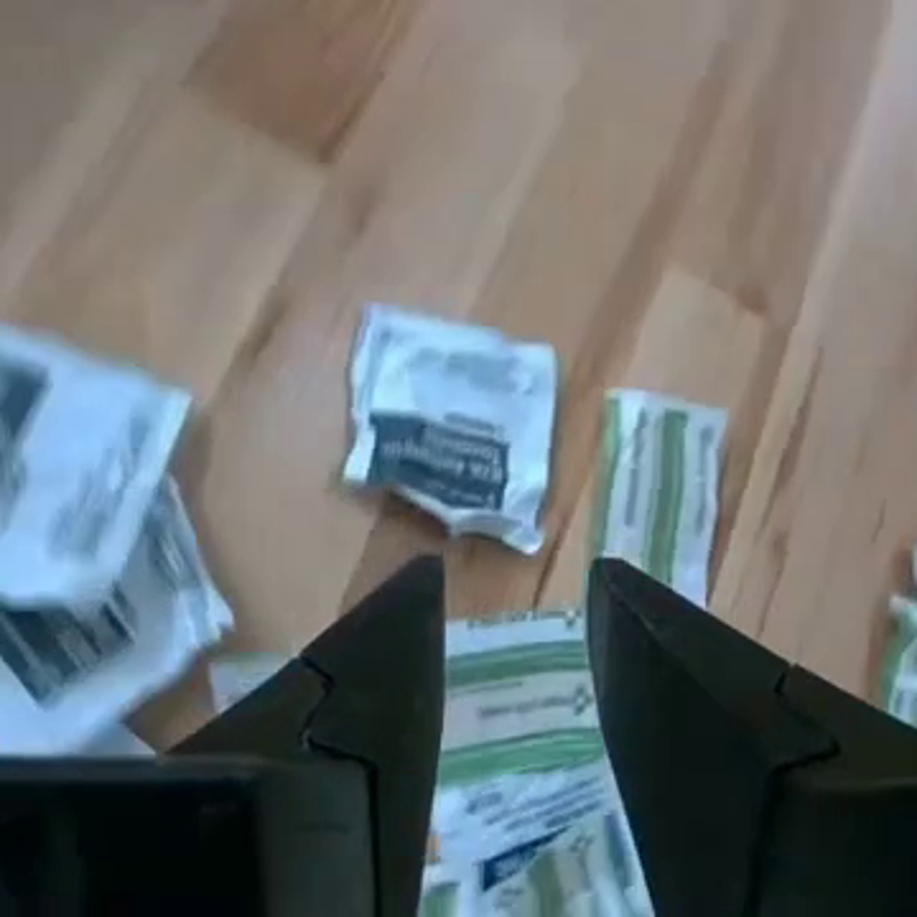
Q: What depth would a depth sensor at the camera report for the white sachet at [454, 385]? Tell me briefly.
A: Depth: 0.194 m.
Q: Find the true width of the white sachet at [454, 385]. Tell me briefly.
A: That'd be about 0.049 m.
